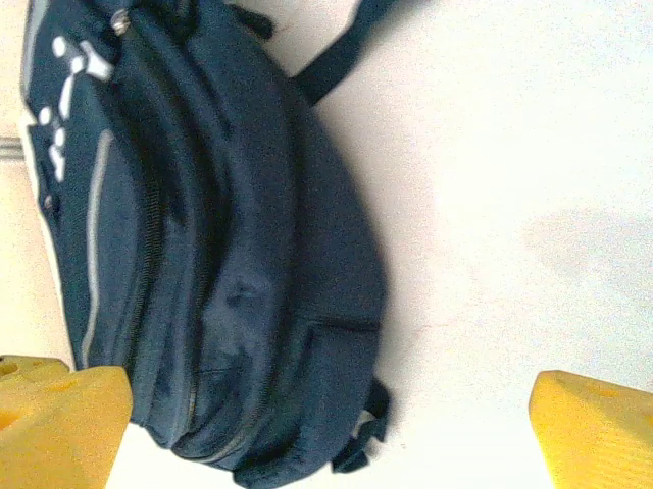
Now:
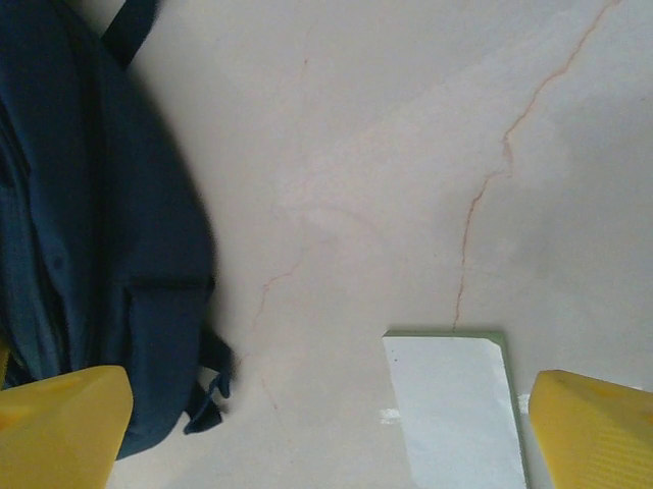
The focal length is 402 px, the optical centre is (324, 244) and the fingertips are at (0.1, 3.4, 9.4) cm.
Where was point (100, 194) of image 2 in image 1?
[297, 231]
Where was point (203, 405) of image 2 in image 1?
[353, 445]
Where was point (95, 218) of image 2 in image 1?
[294, 256]
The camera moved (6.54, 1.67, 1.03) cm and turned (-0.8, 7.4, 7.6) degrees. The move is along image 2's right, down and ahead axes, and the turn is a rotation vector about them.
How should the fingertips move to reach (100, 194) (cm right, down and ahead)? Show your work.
Match in image 1: (297, 231)
Lens distortion: small
Corrected for the turn = (297, 231) rotated by (0.8, -7.4, -7.6) degrees = (242, 232)
Shift in x = 242 - 100 = 142 px
Pixels from centre = 242 - 324 = -82 px
Depth = (focal length * move right - pixels from centre * move ahead) / shift = (402 * 6.54 - (-82) * 1.03) / 142 = (2629.08 - (-84.46)) / 142 = 2713.54 / 142 = 19.1 cm
Right of the camera = (x - centre x) * depth / focal length = (100 - 324) * 19.1 / 402 = -10.6 cm
Down from the camera = (y - centre y) * depth / focal length = (194 - 244) * 19.1 / 402 = -2.4 cm
From the fingertips = (right, down, depth) - fingertips = (-10.6, -2.4, 19.1) - (0.1, 3.4, 9.4) = (-10.7, -5.8, 9.7) cm
Would closing now pinch that exact spot? no
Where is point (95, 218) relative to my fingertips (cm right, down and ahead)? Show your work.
Match in image 1: (294, 256)
Lens distortion: small
Corrected for the turn = (294, 256) rotated by (0.8, -7.4, -7.6) degrees = (243, 258)
Shift in x = 243 - 95 = 148 px
Pixels from centre = 243 - 324 = -81 px
Depth = (focal length * move right - pixels from centre * move ahead) / shift = (402 * 6.54 - (-81) * 1.03) / 148 = (2629.08 - (-83.43)) / 148 = 2712.51 / 148 = 18.3 cm
Right of the camera = (x - centre x) * depth / focal length = (95 - 324) * 18.3 / 402 = -10.4 cm
Down from the camera = (y - centre y) * depth / focal length = (218 - 244) * 18.3 / 402 = -1.2 cm
From the fingertips = (right, down, depth) - fingertips = (-10.4, -1.2, 18.3) - (0.1, 3.4, 9.4) = (-10.5, -4.6, 8.9) cm
Would closing now pinch that exact spot? no
